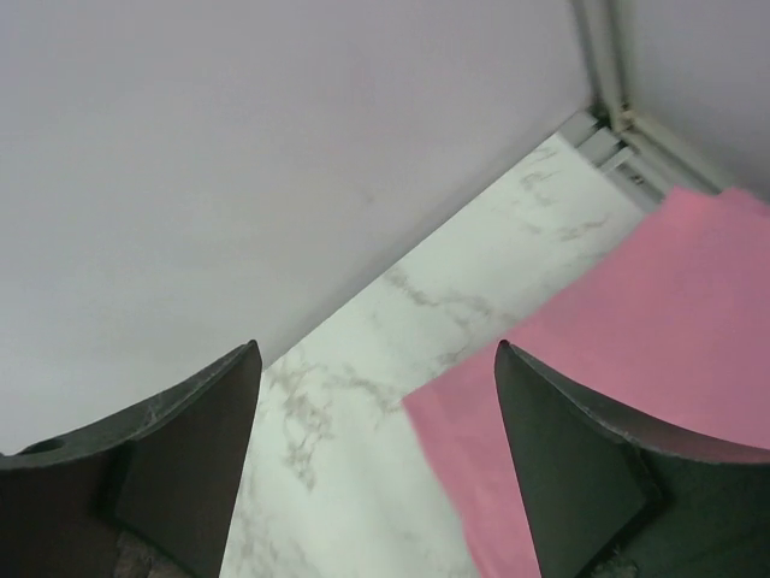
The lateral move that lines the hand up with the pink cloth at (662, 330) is 15.8cm right.
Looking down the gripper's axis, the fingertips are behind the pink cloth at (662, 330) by 6.9cm.
